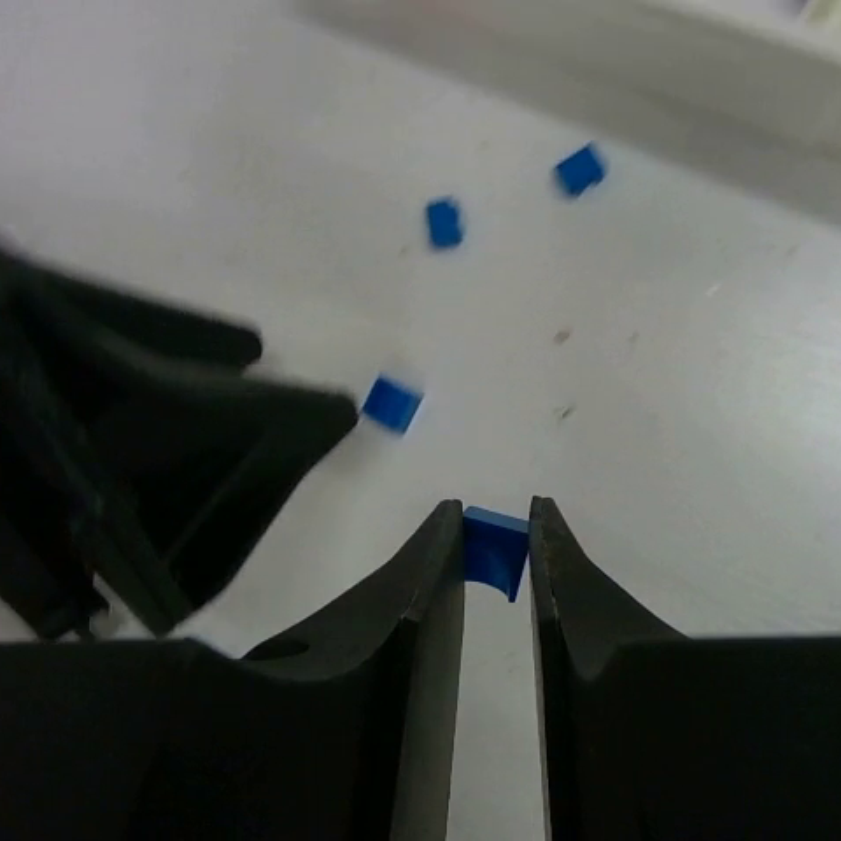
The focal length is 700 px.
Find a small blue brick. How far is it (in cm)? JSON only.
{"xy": [580, 170], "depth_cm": 23.9}
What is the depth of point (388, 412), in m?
0.250
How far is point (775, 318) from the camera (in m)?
0.224
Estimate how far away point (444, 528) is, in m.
0.122
